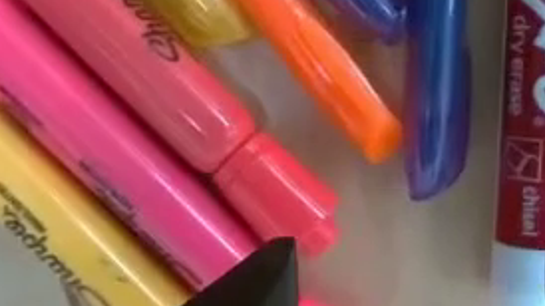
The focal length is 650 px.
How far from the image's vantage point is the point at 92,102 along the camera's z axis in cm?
14.0

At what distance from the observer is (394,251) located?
0.484ft

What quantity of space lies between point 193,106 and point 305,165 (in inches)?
1.14

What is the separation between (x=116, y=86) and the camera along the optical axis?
0.14 m

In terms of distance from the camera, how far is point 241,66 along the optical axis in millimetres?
147

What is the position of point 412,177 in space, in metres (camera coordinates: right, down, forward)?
(0.031, 0.005, 0.140)

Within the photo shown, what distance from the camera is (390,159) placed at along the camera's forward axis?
145mm

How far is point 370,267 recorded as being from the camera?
5.86 inches

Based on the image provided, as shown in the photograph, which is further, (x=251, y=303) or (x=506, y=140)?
(x=506, y=140)

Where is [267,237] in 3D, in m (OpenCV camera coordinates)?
(0.000, 0.018, 0.140)

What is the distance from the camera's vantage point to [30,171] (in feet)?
0.47

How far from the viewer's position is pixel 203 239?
139mm

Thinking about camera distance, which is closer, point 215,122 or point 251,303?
point 251,303

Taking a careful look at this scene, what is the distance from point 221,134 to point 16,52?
0.04 metres

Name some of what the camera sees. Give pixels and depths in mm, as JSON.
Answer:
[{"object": "red-capped white Expo marker", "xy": [542, 66], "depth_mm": 125}, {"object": "pink marker", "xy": [140, 185], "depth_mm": 140}]

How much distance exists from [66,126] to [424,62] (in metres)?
0.07
